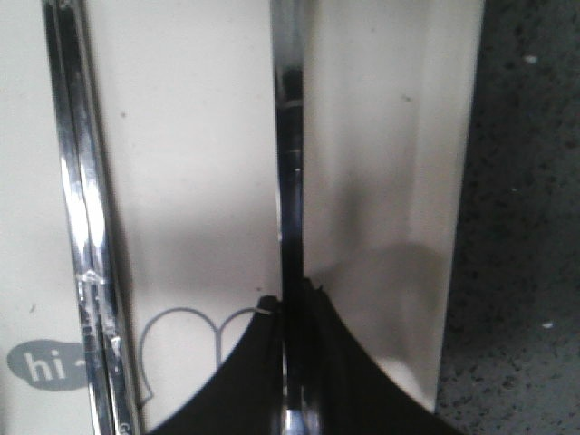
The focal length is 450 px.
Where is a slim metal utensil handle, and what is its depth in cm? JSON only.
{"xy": [113, 410], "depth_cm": 14.0}
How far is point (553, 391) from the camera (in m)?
0.137
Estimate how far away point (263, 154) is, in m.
0.121
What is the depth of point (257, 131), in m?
0.119
